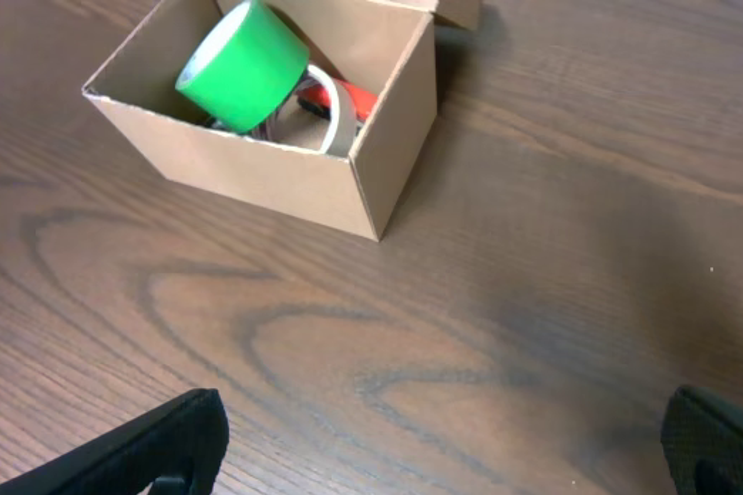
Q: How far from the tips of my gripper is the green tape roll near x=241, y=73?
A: 30.2 centimeters.
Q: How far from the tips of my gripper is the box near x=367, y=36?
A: 33.8 centimeters.
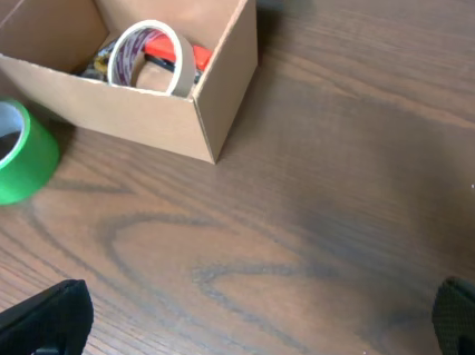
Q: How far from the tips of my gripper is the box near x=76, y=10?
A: 38.4 centimeters.
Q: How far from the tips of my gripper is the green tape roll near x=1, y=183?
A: 31.4 centimeters.
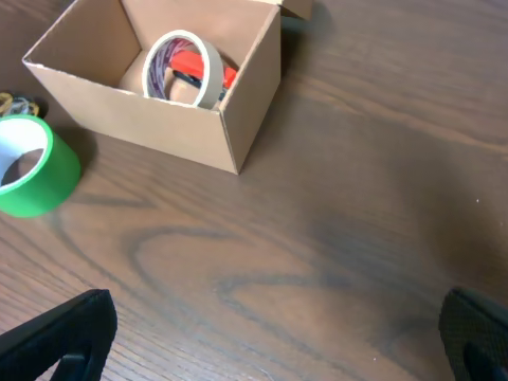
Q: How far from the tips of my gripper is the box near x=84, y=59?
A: 36.7 centimeters.
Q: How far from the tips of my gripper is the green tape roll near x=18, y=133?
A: 37.3 centimeters.
